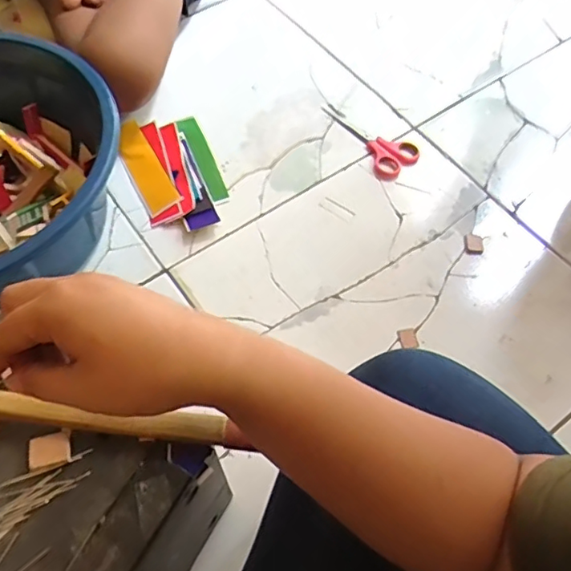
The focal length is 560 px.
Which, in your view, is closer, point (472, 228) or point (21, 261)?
point (21, 261)

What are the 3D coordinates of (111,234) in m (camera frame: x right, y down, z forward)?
(-0.217, -0.064, 0.700)

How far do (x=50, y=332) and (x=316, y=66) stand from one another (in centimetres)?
71.3

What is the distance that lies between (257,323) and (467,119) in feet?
1.46

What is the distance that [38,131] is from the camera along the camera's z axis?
28.83 inches

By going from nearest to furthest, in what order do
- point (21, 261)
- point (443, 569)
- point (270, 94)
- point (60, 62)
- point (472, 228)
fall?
point (443, 569)
point (21, 261)
point (60, 62)
point (472, 228)
point (270, 94)

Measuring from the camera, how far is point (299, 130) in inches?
30.96

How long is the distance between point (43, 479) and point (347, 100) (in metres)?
0.66

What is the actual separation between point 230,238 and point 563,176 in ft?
1.72

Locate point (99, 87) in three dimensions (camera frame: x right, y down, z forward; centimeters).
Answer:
(-20.6, -21.8, 61.7)

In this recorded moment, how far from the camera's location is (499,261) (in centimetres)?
69.0

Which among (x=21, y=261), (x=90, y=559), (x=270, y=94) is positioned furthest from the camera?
(x=270, y=94)

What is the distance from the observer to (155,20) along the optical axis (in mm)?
753

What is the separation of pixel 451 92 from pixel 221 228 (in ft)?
1.38

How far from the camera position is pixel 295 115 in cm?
79.6

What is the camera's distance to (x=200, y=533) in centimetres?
49.2

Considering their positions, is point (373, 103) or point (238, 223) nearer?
point (238, 223)

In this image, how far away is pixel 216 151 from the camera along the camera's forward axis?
769mm

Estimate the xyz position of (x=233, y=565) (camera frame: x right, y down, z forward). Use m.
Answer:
(-0.046, 0.251, 0.500)

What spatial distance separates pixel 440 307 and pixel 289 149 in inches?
11.84

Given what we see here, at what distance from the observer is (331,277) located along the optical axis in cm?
67.0

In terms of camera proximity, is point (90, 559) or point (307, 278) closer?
point (90, 559)

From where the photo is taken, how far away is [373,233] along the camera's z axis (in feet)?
2.35
